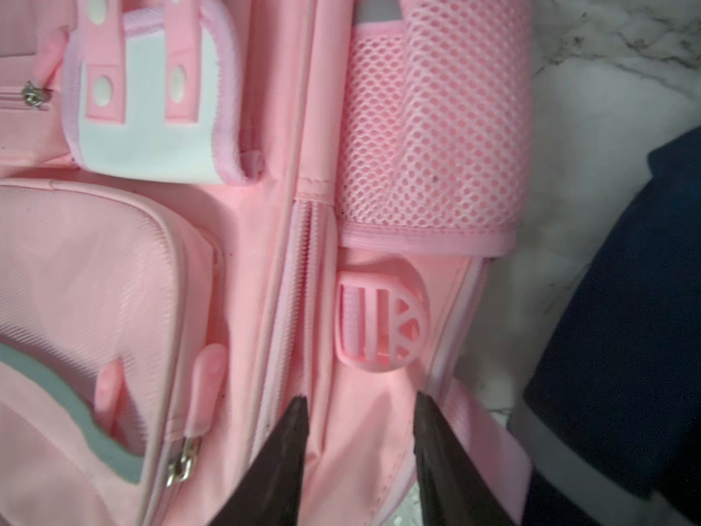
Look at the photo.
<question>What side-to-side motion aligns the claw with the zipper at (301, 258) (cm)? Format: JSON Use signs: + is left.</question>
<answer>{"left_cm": 2.2}</answer>
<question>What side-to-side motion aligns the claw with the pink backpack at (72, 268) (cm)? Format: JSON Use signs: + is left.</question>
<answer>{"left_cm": 13.4}</answer>
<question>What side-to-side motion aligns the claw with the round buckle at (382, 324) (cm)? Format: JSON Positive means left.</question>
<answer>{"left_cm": -0.6}</answer>
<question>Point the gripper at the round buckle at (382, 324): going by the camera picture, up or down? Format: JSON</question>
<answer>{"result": "up"}</answer>
